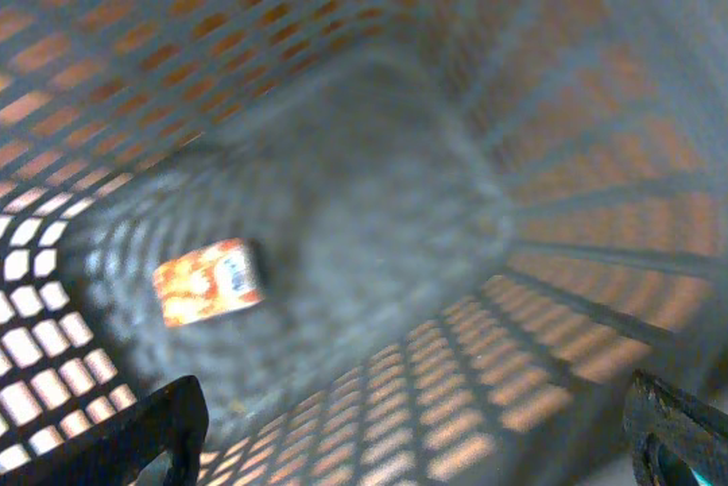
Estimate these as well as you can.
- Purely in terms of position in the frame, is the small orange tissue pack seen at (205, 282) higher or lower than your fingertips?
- higher
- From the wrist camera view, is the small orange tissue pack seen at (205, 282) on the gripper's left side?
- yes
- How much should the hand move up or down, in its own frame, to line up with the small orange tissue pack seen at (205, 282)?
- 10.9 centimetres down
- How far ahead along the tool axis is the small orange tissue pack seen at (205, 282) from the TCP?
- 22.8 centimetres
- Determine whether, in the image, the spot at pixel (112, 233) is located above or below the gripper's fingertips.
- above
